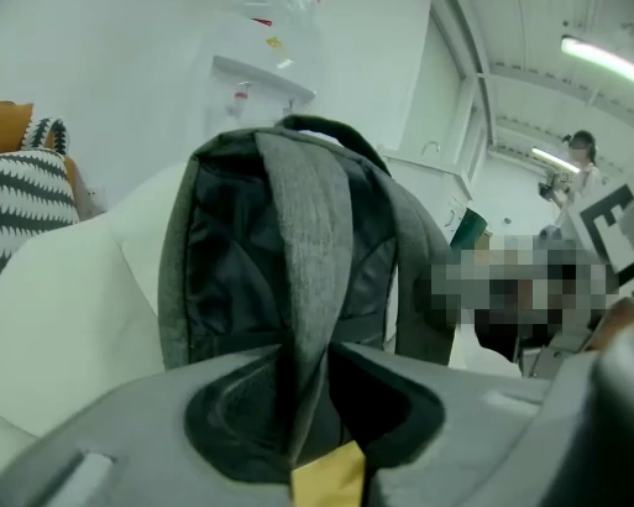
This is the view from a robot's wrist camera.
(1) From this vantage point, how far off is the point at <429, 207> in cm?
Solution: From where the picture was taken, the point at <429, 207> is about 91.4 centimeters away.
(2) Is the point at <376, 140> less than 140 centimeters away from where the picture was taken?
Solution: Yep.
(3) What's the depth to the point at <462, 207> in cm?
Solution: Relative to the camera, the point at <462, 207> sits at a depth of 122.9 centimeters.
